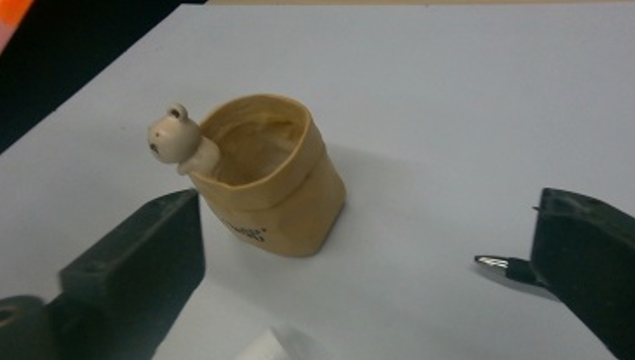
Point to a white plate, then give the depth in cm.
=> No white plate visible
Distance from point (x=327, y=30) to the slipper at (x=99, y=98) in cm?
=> Not found
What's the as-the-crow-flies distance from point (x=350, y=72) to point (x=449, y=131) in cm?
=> 12.0
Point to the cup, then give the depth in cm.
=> (x=268, y=183), 18.1 cm
